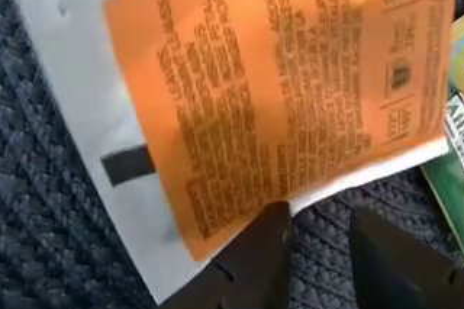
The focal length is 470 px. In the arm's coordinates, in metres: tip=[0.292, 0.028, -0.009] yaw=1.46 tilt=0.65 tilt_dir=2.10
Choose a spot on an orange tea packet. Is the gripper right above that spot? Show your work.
Orange tea packet: at (241, 42)
Where the gripper would land: (304, 221)
Error right in the picture ≈ -0.027 m
Error up in the picture ≈ 0.037 m
Picture right, in the arm's axes = (cos(yaw), sin(yaw)) = (cos(1.46), sin(1.46)) = (0.111, 0.994)
Picture up, in the arm's axes = (-sin(yaw), cos(yaw)) = (-0.994, 0.111)
Move = error right · picture right + error up · picture up = -0.027 · (0.111, 0.994) + 0.037 · (-0.994, 0.111) = (-0.040, -0.023) m
Goal = tip + move = (0.292, 0.028) + (-0.040, -0.023) = (0.252, 0.005) m
Distance to move = √((-0.040)² + (-0.023)²) = 0.046 m
Lined up (within 0.02 m)? 0.046 ≥ 0.02, so no
